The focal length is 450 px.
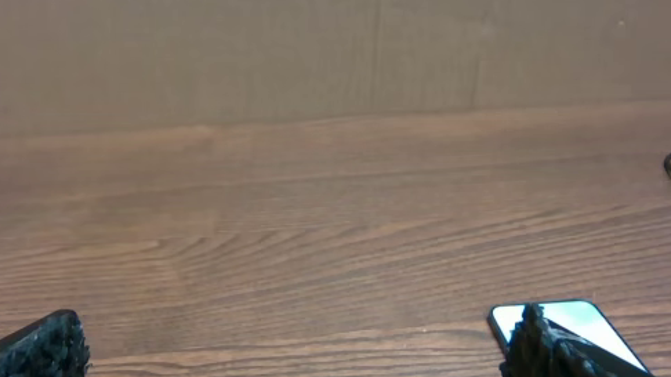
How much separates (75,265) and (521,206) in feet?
1.32

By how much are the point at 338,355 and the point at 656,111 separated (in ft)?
2.02

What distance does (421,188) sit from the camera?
46.7cm

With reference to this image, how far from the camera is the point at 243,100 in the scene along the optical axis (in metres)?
0.60

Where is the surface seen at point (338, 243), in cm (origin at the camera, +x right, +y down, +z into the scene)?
(0.2, 4.7, 38.7)

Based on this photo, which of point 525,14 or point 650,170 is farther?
point 525,14

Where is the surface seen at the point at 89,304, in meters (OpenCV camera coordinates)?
(-0.182, 0.086, 0.320)

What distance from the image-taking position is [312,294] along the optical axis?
33.6 cm

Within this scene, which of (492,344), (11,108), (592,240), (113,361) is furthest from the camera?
(11,108)

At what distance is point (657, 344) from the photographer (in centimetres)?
30.6

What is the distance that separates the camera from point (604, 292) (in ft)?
1.13

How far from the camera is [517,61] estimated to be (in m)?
0.63

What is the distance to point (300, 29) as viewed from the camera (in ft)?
1.85

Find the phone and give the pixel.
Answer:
[575, 323]

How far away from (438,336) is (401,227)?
123 millimetres

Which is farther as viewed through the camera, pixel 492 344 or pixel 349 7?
pixel 349 7

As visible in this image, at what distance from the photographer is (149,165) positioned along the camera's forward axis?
505 millimetres

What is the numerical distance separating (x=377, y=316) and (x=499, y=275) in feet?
0.35
